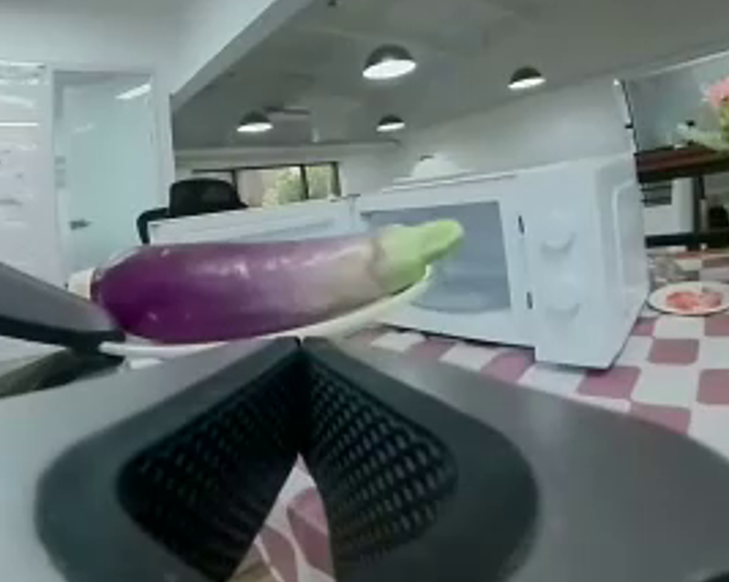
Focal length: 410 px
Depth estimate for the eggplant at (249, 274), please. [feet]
0.6
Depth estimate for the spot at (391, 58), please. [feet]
10.1
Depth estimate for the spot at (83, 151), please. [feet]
9.7
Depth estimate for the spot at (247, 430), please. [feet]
0.3
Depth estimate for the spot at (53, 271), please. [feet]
9.7
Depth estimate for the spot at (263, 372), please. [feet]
0.3
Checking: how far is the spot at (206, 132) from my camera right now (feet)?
16.3
